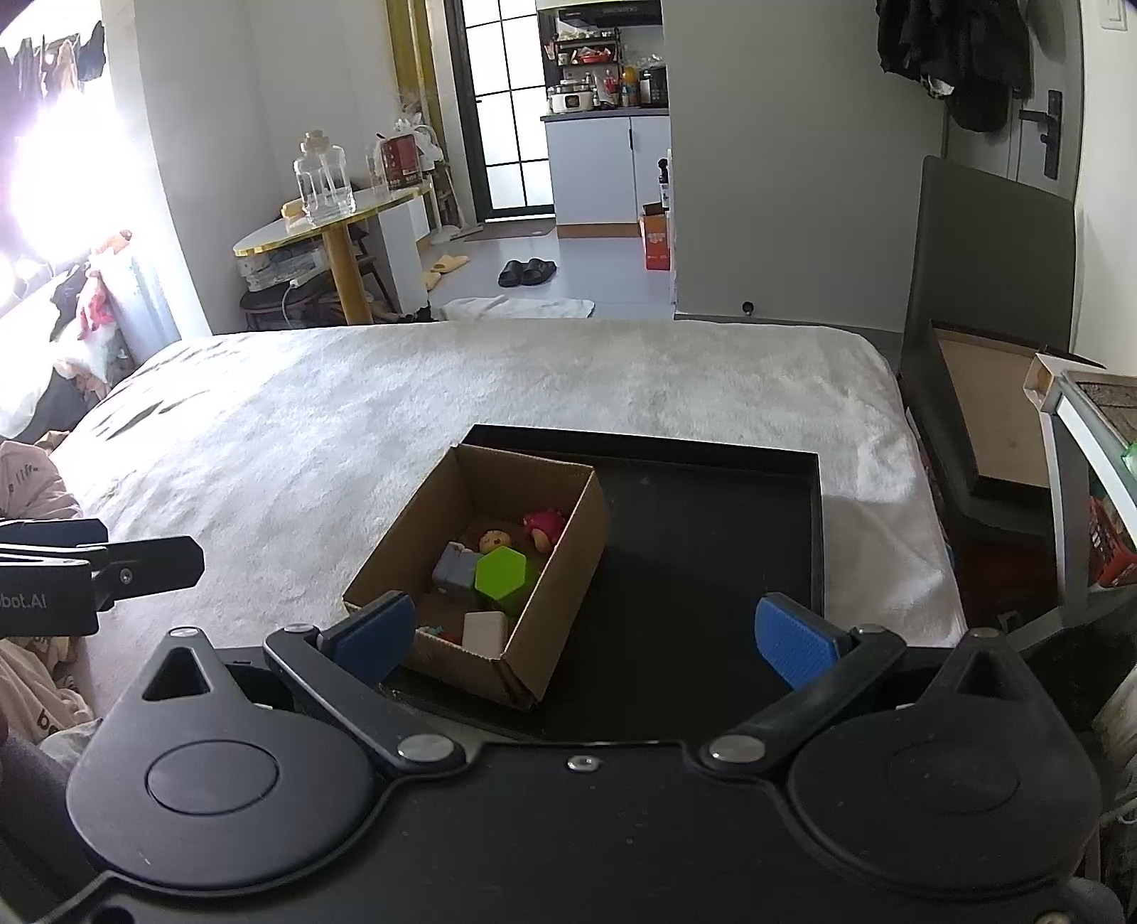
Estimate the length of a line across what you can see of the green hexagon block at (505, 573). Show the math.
True size ≈ 4.7 cm
Endpoints: (492, 601), (517, 551)
Apparent size = √((517 - 492)² + (601 - 551)²) = 56 px
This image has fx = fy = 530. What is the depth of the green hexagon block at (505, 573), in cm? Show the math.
Distance = focal length × true size / apparent size = 530 × 4.7 / 56 = 44.5 cm
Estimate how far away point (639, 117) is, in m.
2.30
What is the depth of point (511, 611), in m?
0.43
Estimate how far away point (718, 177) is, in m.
1.45
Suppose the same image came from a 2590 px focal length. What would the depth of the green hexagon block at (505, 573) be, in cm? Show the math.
Distance = focal length × true size / apparent size = 2590 × 4.7 / 56 = 217.4 cm
